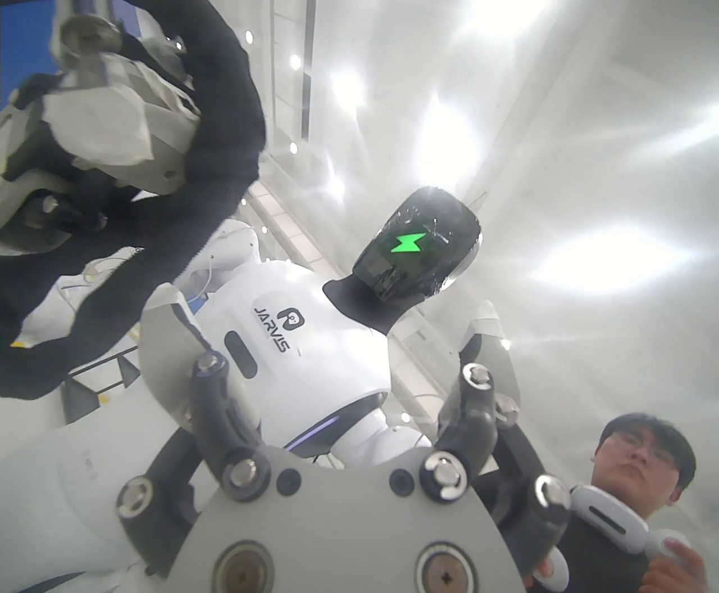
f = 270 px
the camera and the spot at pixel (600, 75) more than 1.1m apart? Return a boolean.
true
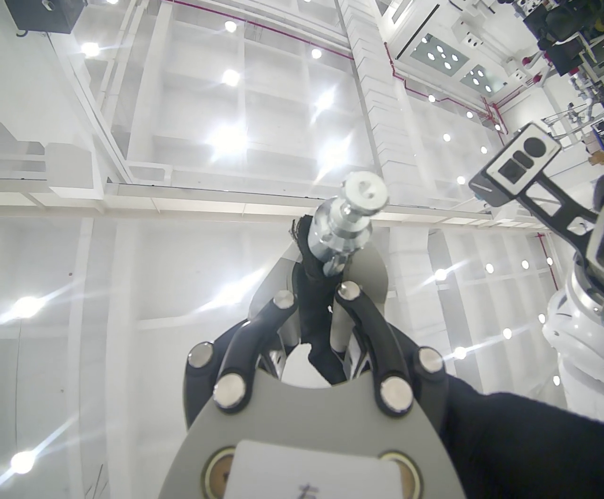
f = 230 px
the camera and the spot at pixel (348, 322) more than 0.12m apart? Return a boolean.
false
